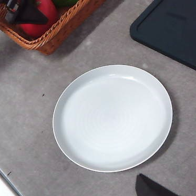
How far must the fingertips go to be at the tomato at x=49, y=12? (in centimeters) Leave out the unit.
43.2

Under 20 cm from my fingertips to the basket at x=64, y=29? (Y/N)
N

